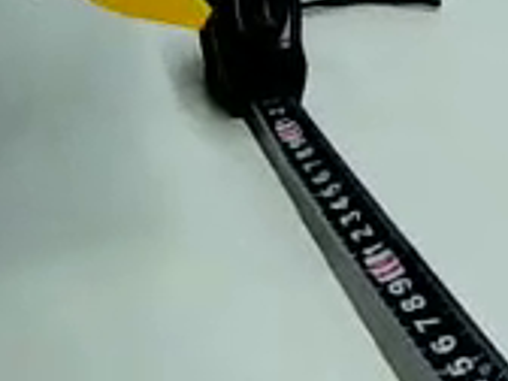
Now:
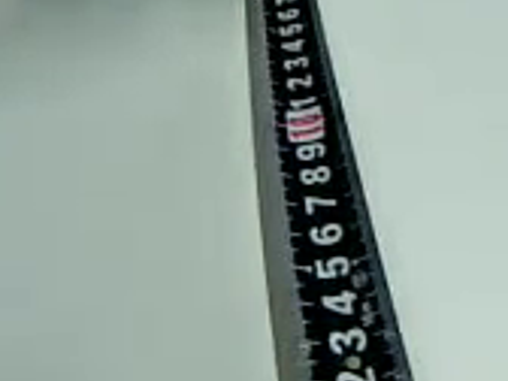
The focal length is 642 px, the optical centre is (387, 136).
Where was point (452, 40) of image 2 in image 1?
[440, 168]
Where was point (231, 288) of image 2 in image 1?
out of view
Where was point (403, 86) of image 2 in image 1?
[418, 211]
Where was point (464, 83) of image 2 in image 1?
[464, 201]
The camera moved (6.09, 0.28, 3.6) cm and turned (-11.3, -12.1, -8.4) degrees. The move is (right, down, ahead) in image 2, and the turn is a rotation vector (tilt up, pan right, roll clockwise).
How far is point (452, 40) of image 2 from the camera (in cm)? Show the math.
Same point in image 1: (440, 168)
Lens distortion: small
Without the rotation = (440, 168) rotated by (11.3, 12.1, 8.4) degrees = (586, 58)
Parallax in x = 586 - 452 = 134 px
Pixels from centre = 586 - 387 = 199 px
Depth = (focal length * move right - pixels from centre * move ahead) / parallax = (642 * 6.09 - 199 * 3.6) / 134 = (3909.78 - 716.4) / 134 = 3193.38 / 134 = 23.8 cm
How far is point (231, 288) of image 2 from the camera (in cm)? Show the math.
Same point in image 1: out of view, so can't triangulate
Estimated depth ≈ 15.7 cm
